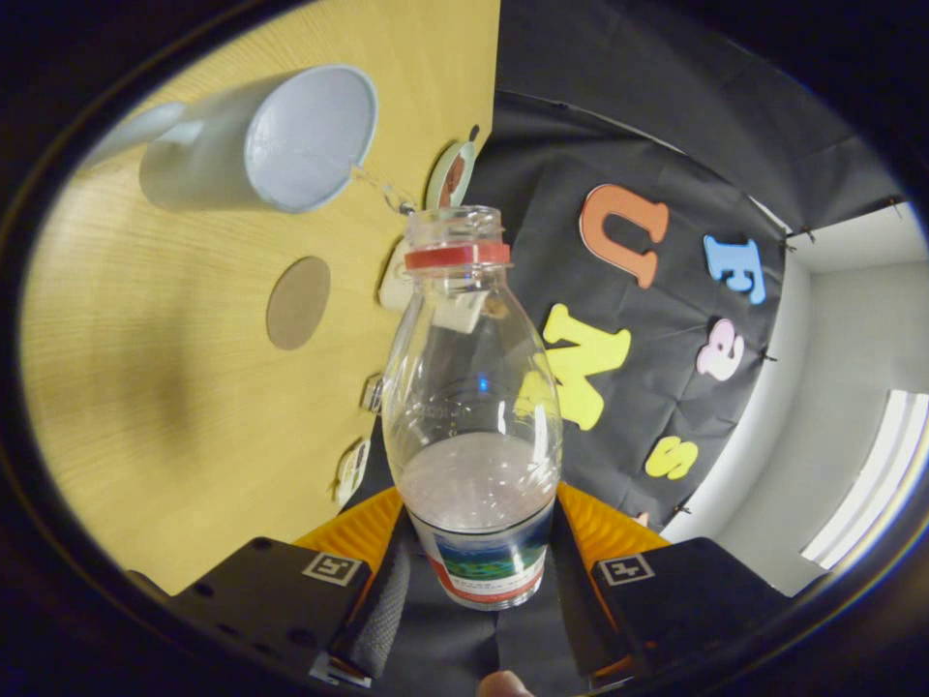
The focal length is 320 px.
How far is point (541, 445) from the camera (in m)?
0.093
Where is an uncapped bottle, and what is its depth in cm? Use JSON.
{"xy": [472, 407], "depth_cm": 8.7}
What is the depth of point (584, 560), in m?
0.075
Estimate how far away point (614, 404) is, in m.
0.937
